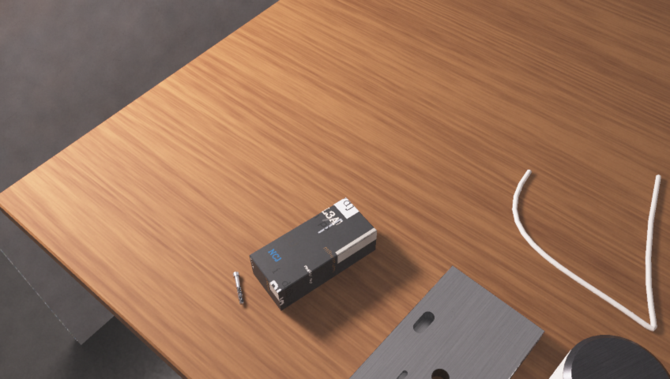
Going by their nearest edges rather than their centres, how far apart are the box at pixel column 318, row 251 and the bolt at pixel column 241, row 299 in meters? 0.013 m.
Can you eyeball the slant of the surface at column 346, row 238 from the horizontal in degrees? 0°.
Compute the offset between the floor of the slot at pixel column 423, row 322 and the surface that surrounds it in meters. 0.014 m.
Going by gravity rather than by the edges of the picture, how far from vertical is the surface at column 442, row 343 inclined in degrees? 90°.
